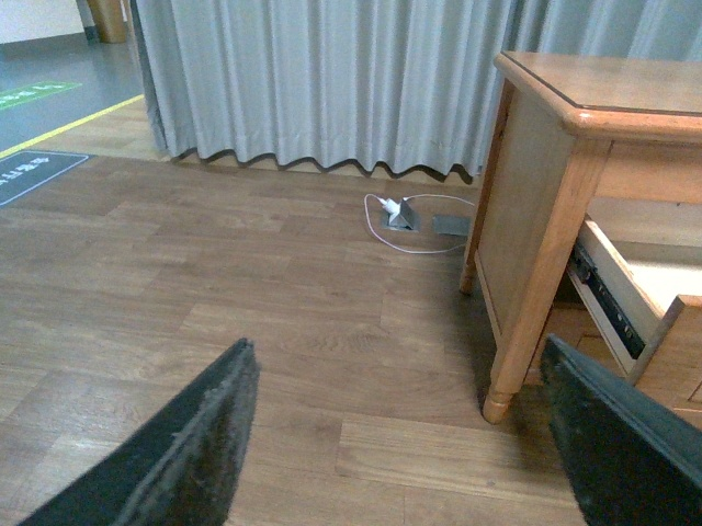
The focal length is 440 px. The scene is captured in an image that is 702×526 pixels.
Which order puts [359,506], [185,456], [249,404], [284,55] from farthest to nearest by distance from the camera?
1. [284,55]
2. [359,506]
3. [249,404]
4. [185,456]

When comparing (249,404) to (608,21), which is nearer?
(249,404)

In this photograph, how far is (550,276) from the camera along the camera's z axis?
52.7 centimetres

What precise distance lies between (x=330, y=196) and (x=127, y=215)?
0.616m

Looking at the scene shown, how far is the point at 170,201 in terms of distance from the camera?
1367mm

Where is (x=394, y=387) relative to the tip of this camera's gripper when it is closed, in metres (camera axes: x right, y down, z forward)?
(0.068, 0.194, 0.685)

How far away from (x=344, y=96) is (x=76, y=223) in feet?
3.020

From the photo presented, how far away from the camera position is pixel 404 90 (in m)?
1.420

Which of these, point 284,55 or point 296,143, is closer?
point 284,55

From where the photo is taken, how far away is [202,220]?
1.269 metres

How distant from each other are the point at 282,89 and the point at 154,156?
23.46 inches

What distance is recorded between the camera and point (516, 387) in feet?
2.159

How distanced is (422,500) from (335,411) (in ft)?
0.653

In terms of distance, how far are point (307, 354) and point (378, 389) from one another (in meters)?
0.159

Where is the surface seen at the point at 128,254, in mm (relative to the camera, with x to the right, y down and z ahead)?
(-565, -37, 1108)

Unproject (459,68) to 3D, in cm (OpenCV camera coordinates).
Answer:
(34.3, -63.8, 138.0)

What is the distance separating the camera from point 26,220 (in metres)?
1.229

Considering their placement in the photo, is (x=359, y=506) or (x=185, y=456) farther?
(x=359, y=506)

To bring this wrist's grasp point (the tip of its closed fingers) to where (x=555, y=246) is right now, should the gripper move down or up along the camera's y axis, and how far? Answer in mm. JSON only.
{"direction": "up", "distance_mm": 45}

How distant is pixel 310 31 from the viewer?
54.04 inches

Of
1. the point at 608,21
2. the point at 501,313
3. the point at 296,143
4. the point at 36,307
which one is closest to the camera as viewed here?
the point at 501,313

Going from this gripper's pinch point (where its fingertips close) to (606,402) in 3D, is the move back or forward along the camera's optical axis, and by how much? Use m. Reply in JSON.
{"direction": "back", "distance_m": 0.026}

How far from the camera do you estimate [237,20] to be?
1.366 meters

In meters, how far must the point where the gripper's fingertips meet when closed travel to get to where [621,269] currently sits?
0.406

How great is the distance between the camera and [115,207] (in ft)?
4.324

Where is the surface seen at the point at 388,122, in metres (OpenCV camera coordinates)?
(0.131, -0.507, 1.503)

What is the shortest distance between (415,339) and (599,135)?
1.834 ft
